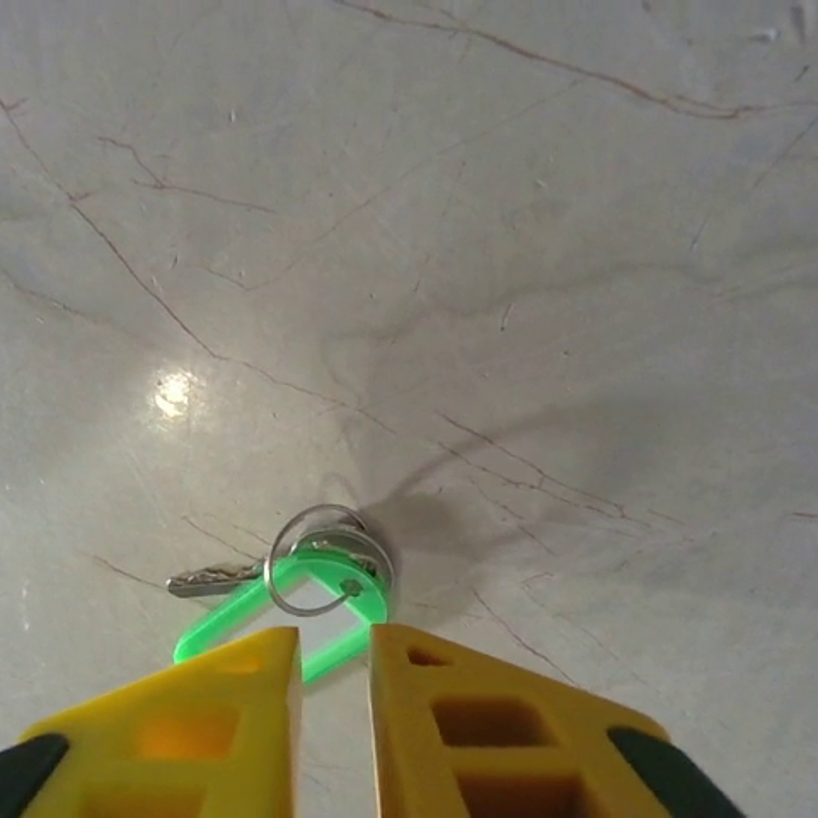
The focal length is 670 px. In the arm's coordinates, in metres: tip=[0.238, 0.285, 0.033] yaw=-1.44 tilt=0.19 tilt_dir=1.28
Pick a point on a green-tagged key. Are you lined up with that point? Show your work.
Green-tagged key: pixel (326, 576)
Where the gripper would land: (353, 578)
Offset right in the picture ~ -0.004 m
Offset up in the picture ~ 0.000 m
Picture right, in the arm's axes = (cos(yaw), sin(yaw)) = (cos(-1.44), sin(-1.44)) = (0.130, -0.991)
Picture up, in the arm's axes = (-sin(yaw), cos(yaw)) = (0.991, 0.130)
Move = offset right * picture right + offset up * picture up = -0.004 * (0.130, -0.991) + 0.000 * (0.991, 0.130) = (-0.001, 0.004) m
Goal = tip + move = (0.238, 0.285) + (-0.001, 0.004) = (0.237, 0.289) m
Length of the move = sqrt((-0.001)**2 + 0.004**2) = 0.004 m
Lined up (within 0.02 m)? 0.004 < 0.02, so yes
